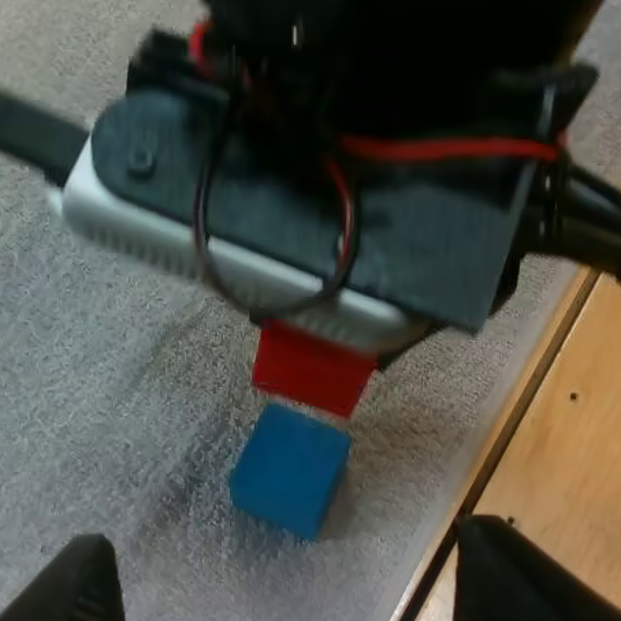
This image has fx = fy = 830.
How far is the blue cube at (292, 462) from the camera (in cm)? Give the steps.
Actual span ≈ 5.0 cm
Edges: (267, 520), (313, 418)
Span in the image = √((313 - 267)² + (520 - 418)²) = 112 px
Distance from the camera = focal length · actual span / span in the image = 830 · 5.0 / 112 = 37.1 cm
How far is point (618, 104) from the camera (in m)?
0.471
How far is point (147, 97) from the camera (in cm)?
17.0
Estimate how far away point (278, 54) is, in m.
0.150
